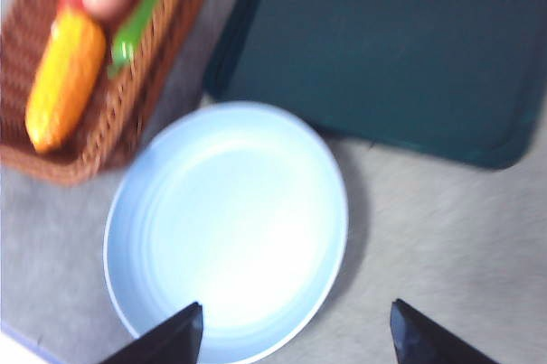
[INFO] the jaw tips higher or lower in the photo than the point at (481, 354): higher
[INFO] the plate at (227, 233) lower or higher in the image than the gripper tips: higher
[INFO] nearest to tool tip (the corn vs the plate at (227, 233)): the plate
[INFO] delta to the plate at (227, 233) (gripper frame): left 2.2 inches, then down 2.3 inches, then forward 7.6 inches
